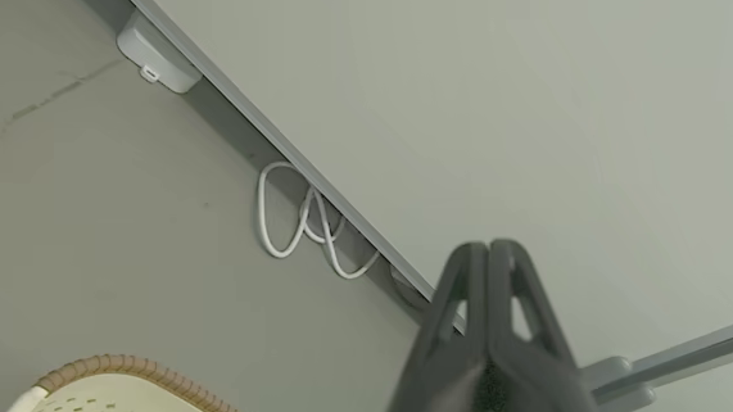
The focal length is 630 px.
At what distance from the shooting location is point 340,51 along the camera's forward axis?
711 mm

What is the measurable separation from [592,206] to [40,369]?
577 millimetres

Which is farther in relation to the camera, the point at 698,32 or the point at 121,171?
the point at 121,171

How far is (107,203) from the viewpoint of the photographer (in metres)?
0.67

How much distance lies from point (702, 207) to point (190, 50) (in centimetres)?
62.4

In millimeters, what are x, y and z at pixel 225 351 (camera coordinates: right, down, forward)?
(-140, 150, 688)

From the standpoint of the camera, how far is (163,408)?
0.46 metres

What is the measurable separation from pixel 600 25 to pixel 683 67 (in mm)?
102

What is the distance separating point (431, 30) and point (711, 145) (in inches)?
13.36

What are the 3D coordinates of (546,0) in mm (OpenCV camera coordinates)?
(182, -209, 616)

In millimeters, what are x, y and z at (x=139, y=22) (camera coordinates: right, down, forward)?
(-247, -206, 773)

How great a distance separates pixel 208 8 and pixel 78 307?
334mm

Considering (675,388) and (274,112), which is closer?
(274,112)

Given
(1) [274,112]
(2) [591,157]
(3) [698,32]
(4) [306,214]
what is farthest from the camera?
(4) [306,214]

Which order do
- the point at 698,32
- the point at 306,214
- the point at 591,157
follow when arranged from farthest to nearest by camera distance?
the point at 306,214
the point at 591,157
the point at 698,32

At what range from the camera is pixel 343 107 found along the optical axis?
751 millimetres

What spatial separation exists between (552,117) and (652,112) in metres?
0.11

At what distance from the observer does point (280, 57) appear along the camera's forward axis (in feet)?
2.41

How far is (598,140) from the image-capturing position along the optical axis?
684 mm

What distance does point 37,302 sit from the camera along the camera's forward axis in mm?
581

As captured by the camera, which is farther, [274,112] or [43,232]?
[274,112]

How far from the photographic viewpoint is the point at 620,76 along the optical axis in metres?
0.64

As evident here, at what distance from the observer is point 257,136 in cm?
88.1
